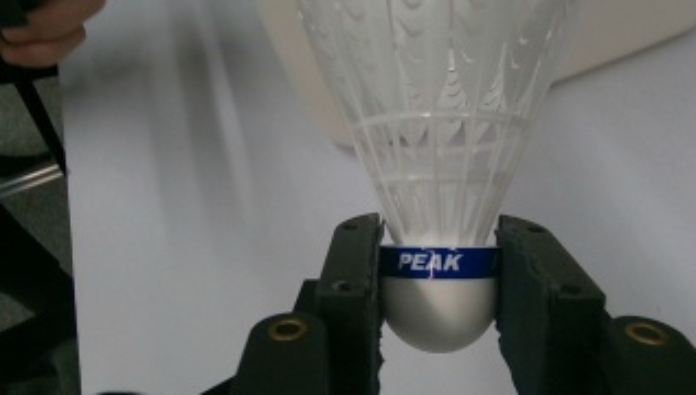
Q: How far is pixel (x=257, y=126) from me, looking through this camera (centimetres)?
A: 28.9 cm.
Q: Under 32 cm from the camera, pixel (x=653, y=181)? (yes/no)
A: Yes.
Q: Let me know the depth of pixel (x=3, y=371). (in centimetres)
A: 47.1 cm.
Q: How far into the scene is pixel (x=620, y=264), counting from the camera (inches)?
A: 8.1 in.
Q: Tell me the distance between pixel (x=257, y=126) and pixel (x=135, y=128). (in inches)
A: 3.2 in.
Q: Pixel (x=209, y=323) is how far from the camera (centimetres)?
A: 23.5 cm.
